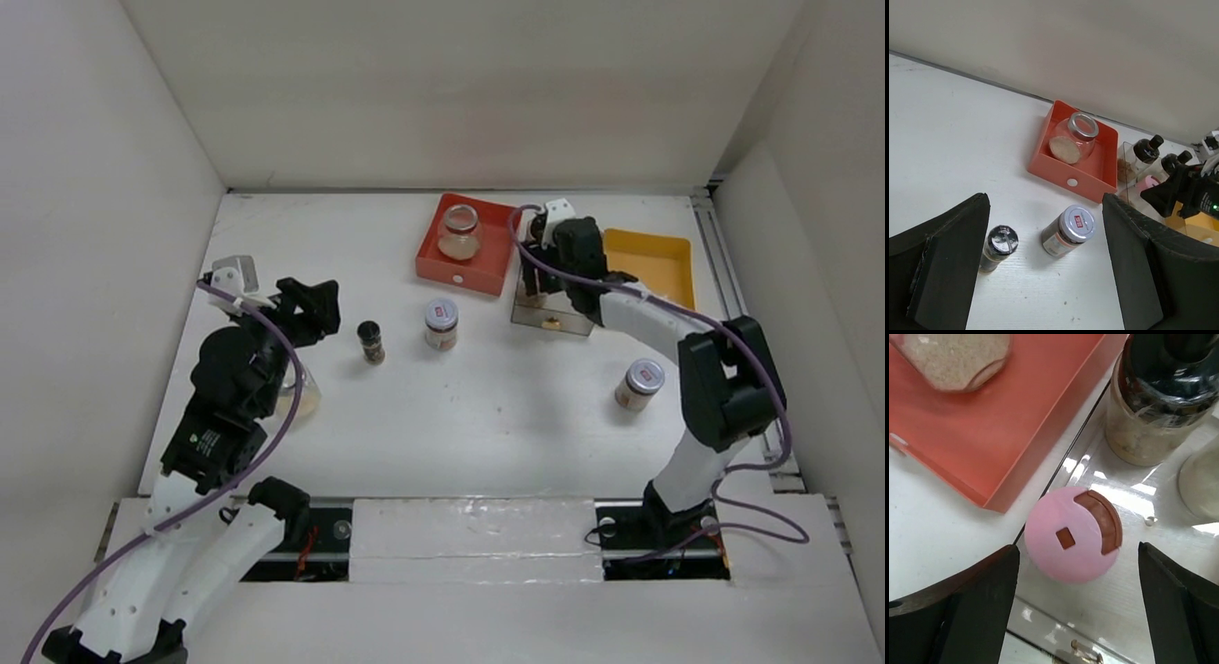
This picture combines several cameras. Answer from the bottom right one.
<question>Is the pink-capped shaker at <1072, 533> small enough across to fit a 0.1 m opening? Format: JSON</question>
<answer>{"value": true}</answer>
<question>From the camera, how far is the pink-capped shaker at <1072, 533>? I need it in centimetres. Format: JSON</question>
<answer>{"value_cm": 13.5}</answer>
